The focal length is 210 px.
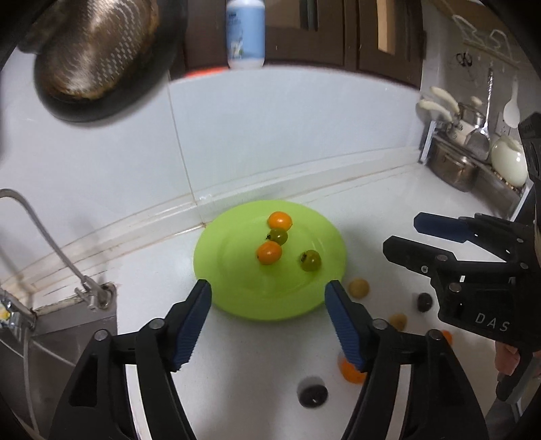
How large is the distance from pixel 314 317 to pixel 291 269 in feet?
0.246

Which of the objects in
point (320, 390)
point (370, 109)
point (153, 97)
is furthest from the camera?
point (370, 109)

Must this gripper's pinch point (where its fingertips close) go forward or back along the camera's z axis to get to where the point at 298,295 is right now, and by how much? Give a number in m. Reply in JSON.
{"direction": "forward", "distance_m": 0.114}

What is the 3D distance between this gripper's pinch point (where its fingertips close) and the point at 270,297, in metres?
0.127

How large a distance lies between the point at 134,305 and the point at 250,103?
0.347 metres

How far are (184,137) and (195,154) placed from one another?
1.29 inches

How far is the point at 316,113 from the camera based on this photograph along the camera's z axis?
1.069 feet

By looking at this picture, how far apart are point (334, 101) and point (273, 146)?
6.00 inches

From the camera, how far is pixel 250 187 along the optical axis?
367 mm

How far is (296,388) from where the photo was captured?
173mm

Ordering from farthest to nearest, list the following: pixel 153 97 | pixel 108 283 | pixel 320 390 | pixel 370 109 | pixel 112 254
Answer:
pixel 370 109 > pixel 112 254 > pixel 108 283 > pixel 153 97 > pixel 320 390

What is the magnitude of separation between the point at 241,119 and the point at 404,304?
0.361m

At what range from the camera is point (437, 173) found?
0.490m

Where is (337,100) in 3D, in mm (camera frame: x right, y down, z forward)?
(132, -247, 322)

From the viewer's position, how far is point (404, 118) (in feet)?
1.382

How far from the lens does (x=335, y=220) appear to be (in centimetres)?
35.9

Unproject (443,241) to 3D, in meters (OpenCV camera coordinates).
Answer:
(0.352, 0.022, 0.305)

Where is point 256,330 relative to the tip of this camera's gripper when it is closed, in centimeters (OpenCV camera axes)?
(-1.4, 8.4, 9.6)

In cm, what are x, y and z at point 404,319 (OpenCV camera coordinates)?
(16.4, 10.8, 19.4)

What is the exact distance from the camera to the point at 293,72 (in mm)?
258

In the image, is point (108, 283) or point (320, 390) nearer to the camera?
point (320, 390)

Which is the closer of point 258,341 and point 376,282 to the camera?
point 258,341

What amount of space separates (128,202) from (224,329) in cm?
24.7

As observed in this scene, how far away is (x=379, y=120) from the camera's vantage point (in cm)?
39.4

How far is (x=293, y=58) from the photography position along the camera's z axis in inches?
11.58

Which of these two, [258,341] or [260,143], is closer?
[258,341]

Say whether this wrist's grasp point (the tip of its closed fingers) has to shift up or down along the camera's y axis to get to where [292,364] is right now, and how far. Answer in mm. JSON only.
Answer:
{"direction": "down", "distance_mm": 114}
